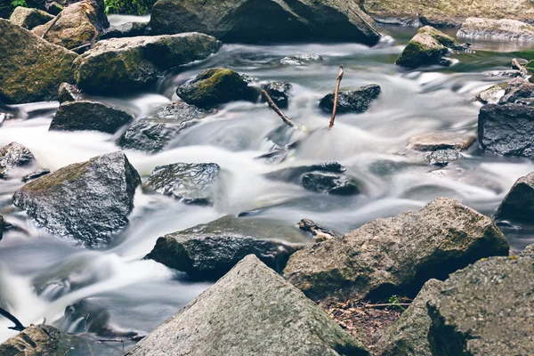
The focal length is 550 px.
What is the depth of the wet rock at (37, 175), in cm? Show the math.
Opposite edges: (21, 180), (48, 169)
True size ≈ 37.9 cm
Size in the image = sqrt((48 - 21)^2 + (180 - 169)^2) = 29 px
Depth = focal length * true size / size in the image = 550 * 37.9 / 29 = 718.8 cm
